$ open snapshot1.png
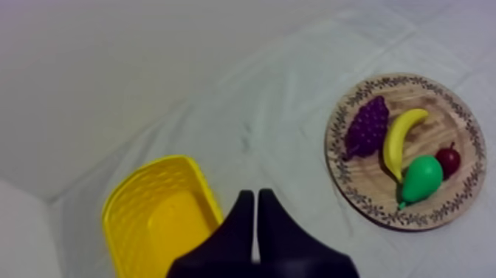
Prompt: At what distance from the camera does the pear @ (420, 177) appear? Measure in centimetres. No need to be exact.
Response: It's 38 cm away.

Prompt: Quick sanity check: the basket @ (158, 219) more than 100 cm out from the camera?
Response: No

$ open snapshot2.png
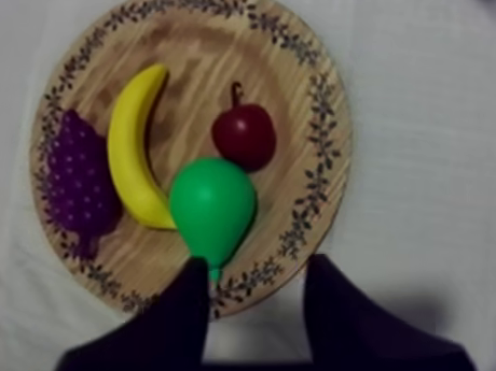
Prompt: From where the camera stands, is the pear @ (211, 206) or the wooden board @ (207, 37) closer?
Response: The closer one is the pear.

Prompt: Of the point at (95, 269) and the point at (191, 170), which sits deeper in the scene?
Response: The point at (95, 269) lies farther out.

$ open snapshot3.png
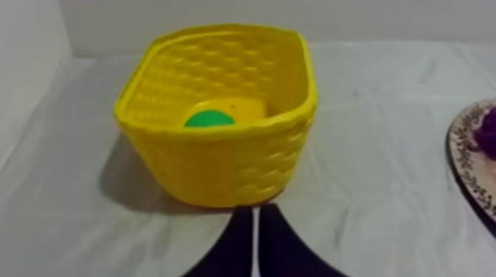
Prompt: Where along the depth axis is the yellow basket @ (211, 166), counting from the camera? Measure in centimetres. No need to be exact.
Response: Somewhere near 32 cm.

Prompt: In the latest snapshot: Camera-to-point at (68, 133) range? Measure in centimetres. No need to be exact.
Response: I'd estimate 50 cm.

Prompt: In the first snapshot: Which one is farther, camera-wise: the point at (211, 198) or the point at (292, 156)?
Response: I'd go with the point at (292, 156).

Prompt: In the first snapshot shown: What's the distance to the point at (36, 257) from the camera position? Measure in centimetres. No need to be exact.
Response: It's 46 cm away.

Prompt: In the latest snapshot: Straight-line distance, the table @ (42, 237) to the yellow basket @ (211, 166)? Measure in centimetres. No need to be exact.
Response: Roughly 21 cm.

